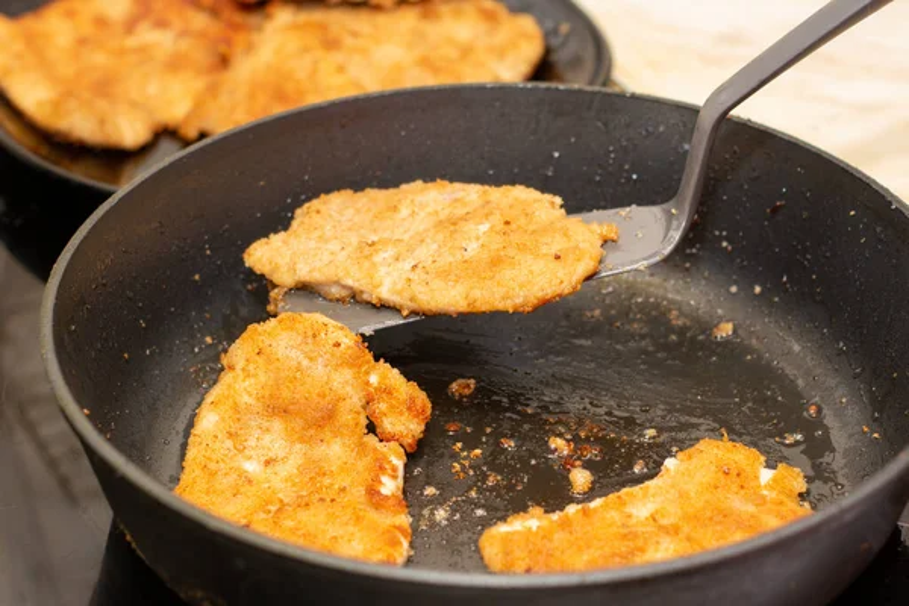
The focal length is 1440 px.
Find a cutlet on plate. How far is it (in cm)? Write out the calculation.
Position in the image: (435, 247)
Edge pixels: (247, 250), (614, 238)
Size in the image = sqrt((614 - 247)**2 + (250 - 238)**2) = 367 px
True size ~ 13.0 cm
Depth = focal length * true size / size in the image = 1440 * 13.0 / 367 = 51.0 cm
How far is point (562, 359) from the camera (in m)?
0.530
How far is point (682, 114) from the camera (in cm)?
55.4
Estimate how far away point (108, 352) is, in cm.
48.8
